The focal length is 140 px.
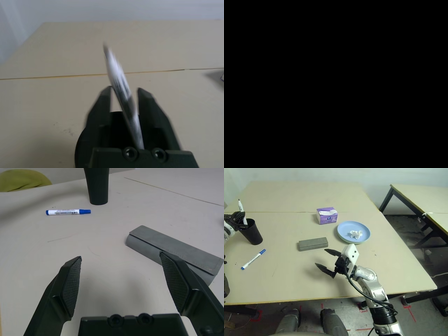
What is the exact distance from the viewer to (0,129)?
253 mm

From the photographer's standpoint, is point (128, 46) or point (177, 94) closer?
point (177, 94)

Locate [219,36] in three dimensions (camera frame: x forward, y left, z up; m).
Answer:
(0.598, -0.474, 0.218)

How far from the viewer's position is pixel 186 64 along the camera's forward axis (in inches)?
17.09

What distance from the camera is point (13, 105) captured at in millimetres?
292

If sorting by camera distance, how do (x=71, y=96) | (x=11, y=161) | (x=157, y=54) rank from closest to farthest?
(x=11, y=161)
(x=71, y=96)
(x=157, y=54)

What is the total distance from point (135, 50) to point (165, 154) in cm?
46.6

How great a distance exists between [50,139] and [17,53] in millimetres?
388

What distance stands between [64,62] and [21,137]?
0.244 metres

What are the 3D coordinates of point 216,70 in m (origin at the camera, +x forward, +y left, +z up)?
(0.409, -0.314, 0.045)

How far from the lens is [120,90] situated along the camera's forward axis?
0.399ft

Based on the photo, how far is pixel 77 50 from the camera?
19.02 inches

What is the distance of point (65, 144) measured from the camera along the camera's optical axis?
0.228 m

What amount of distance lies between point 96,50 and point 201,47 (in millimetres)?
399

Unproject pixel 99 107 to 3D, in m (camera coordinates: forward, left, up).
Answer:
(0.101, 0.009, -0.016)

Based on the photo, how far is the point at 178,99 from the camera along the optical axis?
31.7 cm

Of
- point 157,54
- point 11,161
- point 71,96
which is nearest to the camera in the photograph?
point 11,161

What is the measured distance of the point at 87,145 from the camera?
7.4 cm

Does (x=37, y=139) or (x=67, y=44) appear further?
(x=67, y=44)

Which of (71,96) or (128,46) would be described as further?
(128,46)

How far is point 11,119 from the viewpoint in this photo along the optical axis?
267mm

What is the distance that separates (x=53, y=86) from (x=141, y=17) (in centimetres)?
64.4

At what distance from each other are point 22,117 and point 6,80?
0.152 metres
